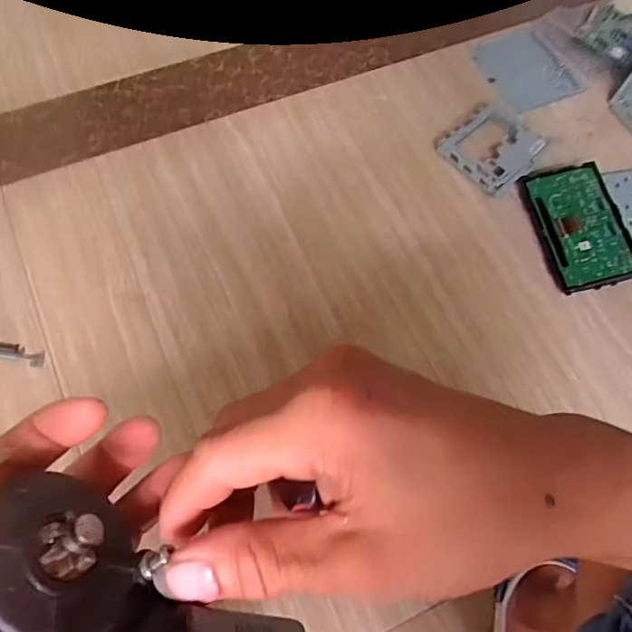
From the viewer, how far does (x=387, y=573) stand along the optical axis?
0.156 meters

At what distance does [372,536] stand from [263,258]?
676 millimetres

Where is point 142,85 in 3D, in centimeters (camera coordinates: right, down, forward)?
(-29.7, -39.5, 92.9)

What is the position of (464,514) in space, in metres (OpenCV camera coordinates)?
(0.043, 0.058, 0.159)

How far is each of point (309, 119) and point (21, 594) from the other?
0.857 meters

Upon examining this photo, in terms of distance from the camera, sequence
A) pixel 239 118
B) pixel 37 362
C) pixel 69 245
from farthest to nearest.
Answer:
pixel 239 118, pixel 69 245, pixel 37 362

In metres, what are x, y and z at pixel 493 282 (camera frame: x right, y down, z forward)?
(0.256, -0.048, 0.785)

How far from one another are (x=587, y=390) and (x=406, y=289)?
0.278 m

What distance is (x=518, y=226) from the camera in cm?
81.4

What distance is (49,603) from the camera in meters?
0.160

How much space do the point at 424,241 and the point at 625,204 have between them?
1.009 feet

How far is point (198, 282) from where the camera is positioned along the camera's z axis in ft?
2.608

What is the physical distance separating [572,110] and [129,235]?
0.744 m

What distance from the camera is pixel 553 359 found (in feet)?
2.448

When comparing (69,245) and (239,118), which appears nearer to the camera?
(69,245)

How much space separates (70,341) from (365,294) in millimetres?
416

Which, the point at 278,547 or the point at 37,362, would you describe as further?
the point at 37,362

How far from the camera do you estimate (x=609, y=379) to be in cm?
73.4

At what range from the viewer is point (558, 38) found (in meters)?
0.942

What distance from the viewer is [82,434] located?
0.201 m

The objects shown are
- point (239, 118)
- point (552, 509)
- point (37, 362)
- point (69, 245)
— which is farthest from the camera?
point (239, 118)

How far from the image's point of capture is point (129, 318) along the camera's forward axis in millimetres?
761

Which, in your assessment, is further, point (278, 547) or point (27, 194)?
point (27, 194)
